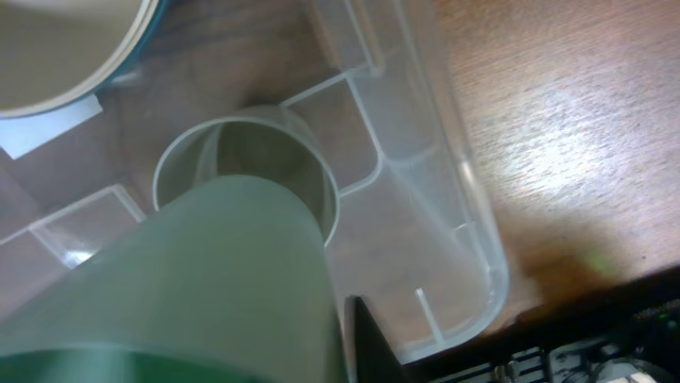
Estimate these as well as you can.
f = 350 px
what depth is pixel x=157, y=92 at
I need it in mm. Tell me briefly. Looks like 212mm.
what depth is pixel x=275, y=78 at
I need it in mm. Tell me briefly. Looks like 214mm.
what depth is pixel x=419, y=306 at
I need it in mm. Tell me briefly. Looks like 302mm.
what depth is pixel x=641, y=293 at
I need it in mm. Tell me briefly. Looks like 316mm.
what depth is pixel x=332, y=276 at
I need it in mm. Tell me briefly. Looks like 281mm.
what depth is pixel x=582, y=81 at
I need it in mm. Tell me briefly. Looks like 230mm.
Guess how far pixel x=103, y=189 is from the lens. I need it in mm. Tell me briefly. About 235mm from the camera.
Estimate the true distance between pixel x=419, y=306 and pixel x=582, y=81. I need it in mm. Tell me briefly. I'd say 211mm.
